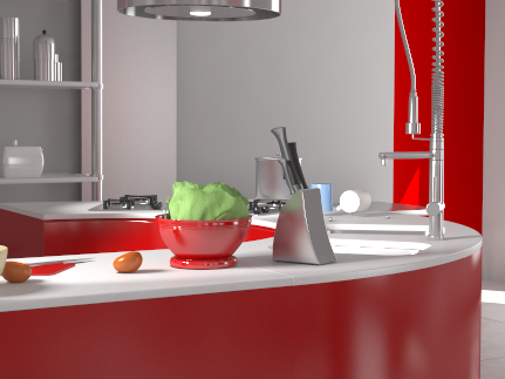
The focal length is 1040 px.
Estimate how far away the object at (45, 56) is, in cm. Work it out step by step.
Endpoints: (44, 30), (44, 81)
Real size ≈ 26.8 cm
Size in the image = 81 − 30 = 51 px
Depth = focal length × real size ÷ size in the image = 1040 × 26.8 ÷ 51 = 546.5 cm
